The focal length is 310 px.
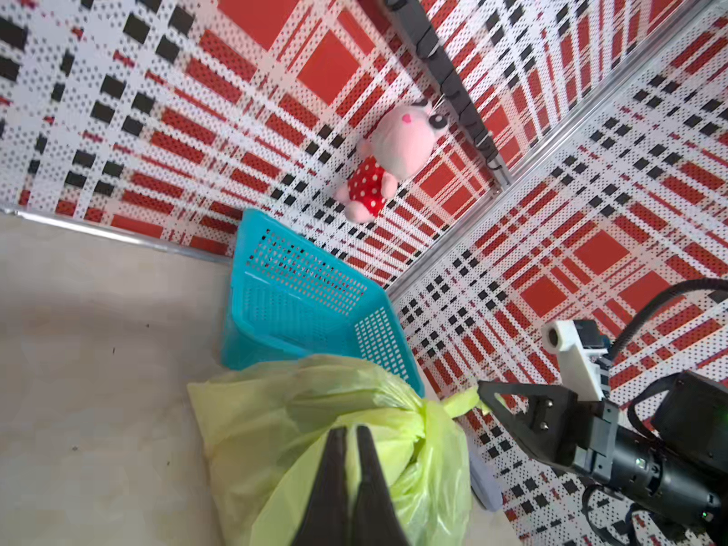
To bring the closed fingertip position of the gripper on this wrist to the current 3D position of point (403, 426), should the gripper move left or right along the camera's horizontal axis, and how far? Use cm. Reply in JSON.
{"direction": "right", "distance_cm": 3.0}

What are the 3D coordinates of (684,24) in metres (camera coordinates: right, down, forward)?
(0.649, -0.476, 0.659)

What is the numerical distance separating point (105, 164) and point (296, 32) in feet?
0.97

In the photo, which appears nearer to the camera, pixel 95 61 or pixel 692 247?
pixel 95 61

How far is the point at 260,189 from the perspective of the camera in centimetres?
52.4

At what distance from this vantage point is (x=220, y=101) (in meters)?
0.39

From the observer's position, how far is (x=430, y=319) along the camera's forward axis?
901mm

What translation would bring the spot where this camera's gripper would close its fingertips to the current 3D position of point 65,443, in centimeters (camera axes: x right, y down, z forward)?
(-24.8, 8.6, 15.0)

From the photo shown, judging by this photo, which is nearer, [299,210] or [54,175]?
[54,175]

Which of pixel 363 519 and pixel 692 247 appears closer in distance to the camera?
pixel 363 519

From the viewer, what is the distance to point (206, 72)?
0.36 metres

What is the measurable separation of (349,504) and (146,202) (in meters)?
0.52

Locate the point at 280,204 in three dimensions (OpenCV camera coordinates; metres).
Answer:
(-0.159, -0.122, 0.569)

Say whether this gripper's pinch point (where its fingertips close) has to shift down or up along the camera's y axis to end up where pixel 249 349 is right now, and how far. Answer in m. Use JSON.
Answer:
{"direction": "down", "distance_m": 0.036}

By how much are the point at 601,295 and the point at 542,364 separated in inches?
7.26

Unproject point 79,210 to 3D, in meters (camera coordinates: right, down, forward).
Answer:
(-0.399, -0.081, 0.404)

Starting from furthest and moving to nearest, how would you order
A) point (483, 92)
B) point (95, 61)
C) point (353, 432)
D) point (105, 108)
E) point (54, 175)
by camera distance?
point (483, 92)
point (54, 175)
point (105, 108)
point (95, 61)
point (353, 432)

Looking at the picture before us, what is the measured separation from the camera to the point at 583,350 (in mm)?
341

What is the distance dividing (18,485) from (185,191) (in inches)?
14.44

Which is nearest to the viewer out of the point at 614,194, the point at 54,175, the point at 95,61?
the point at 95,61

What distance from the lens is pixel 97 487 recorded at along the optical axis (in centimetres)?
24.4

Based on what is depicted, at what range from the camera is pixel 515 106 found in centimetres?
64.1

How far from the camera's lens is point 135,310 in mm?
361

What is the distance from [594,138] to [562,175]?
3.80 inches

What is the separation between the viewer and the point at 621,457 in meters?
0.28

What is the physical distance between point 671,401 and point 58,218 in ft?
2.37

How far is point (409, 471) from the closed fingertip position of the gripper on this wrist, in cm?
11.3
